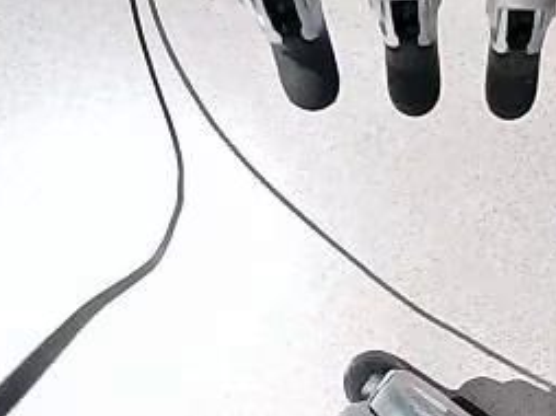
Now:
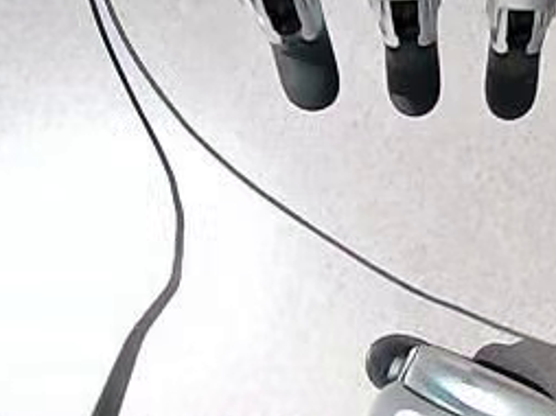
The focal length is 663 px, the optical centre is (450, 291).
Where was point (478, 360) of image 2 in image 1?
[455, 395]
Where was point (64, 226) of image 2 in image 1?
[69, 205]
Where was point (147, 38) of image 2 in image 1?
[180, 30]
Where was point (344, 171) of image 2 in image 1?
[352, 185]
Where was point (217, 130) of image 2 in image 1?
[232, 130]
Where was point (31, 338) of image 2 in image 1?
[20, 311]
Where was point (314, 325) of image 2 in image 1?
[300, 334]
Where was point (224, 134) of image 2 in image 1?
[238, 135]
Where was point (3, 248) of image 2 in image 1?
[7, 219]
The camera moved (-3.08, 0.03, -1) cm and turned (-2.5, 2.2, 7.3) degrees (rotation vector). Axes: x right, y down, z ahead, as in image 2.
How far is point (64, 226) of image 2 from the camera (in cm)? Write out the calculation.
Same point in image 1: (69, 205)
Lens distortion: too large to triangulate
Depth by eye: about 59.8 cm
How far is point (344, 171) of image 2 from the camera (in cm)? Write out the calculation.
Same point in image 1: (352, 185)
Lens distortion: small
Without the rotation = (352, 185) rotated by (2.5, -2.2, -7.3) degrees = (310, 170)
Shift in x = 310 - 344 = -34 px
Pixels from centre = 310 - 450 = -140 px
Depth = (focal length * move right - pixels from centre * move ahead) / shift = (663 * (-3.08) - (-140) * (-1)) / (-34) = (-2042.04 - 140) / (-34) = -2182.04 / (-34) = 64.2 cm
